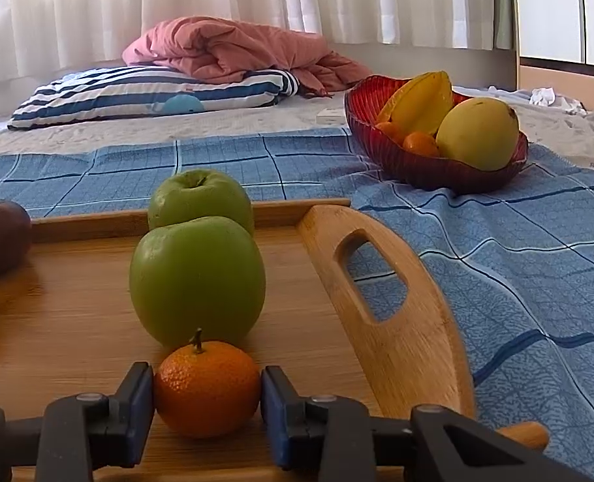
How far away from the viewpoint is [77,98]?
1.053m

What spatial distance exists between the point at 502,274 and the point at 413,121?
28.7cm

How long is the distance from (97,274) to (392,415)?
0.193 m

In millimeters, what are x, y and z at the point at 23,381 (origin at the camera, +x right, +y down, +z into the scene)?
(-115, 61, 178)

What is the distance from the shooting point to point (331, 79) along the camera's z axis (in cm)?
146.2

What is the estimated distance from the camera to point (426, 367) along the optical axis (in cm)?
16.9

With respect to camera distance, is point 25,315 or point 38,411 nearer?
point 38,411

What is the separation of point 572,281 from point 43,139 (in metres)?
0.945

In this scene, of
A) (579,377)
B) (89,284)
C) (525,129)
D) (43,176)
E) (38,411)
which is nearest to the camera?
(38,411)

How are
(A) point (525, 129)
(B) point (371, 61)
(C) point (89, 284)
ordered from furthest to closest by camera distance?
(B) point (371, 61) → (A) point (525, 129) → (C) point (89, 284)

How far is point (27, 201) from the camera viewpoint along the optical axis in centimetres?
44.1

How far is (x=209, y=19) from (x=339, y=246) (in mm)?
1018

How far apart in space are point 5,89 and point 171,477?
1.792m

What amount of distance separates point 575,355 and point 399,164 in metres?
0.301

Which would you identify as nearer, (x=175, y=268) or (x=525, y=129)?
(x=175, y=268)

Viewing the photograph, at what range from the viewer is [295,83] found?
1.220m

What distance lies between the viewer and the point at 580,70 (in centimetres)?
122.8

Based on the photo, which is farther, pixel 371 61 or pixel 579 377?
pixel 371 61

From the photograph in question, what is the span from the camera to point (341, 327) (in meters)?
0.228

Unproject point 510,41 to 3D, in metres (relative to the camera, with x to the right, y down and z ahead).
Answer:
(0.839, -0.748, 1.623)

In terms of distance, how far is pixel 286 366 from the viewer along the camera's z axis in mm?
200

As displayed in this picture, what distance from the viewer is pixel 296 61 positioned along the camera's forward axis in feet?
4.324

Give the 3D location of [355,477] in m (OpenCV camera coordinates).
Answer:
(0.010, 0.035, 0.067)
